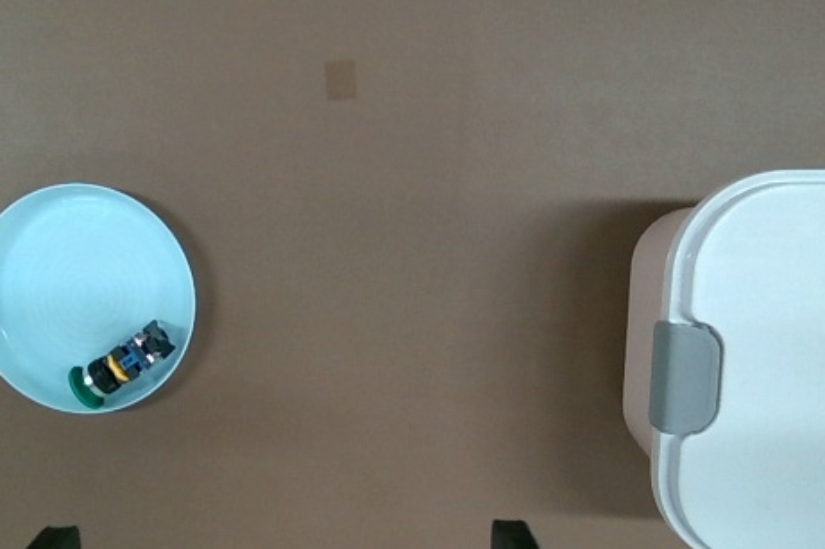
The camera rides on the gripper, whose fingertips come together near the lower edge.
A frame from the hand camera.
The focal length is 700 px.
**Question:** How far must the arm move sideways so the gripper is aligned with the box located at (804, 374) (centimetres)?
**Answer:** Estimate: 27.4 centimetres to the right.

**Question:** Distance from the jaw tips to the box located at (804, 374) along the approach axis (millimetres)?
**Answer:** I'd say 223 millimetres.

